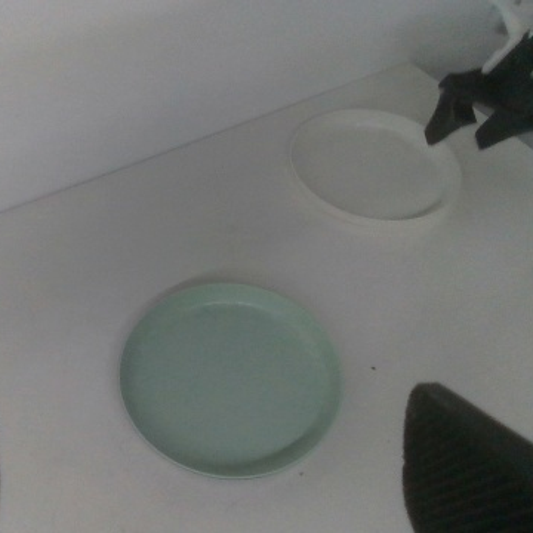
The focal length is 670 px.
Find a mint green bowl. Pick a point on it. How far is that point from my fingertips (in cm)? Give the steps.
Where the fingertips would meet: at (201, 441), depth ≈ 11.9 cm
Mint green bowl: at (230, 372), depth ≈ 58.7 cm
Ahead = object depth - fingertip depth = 58.7 - 11.9 = 46.8 cm
Right of the fingertips ≈ 4.1 cm
Down from the fingertips ≈ 6.1 cm
Total distance = √(ahead² + right² + down²) = √(46.8² + 4.1² + 6.1²) = 47.4 cm
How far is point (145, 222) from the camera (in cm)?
71.5
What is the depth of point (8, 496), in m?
0.516
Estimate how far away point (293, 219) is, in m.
0.720
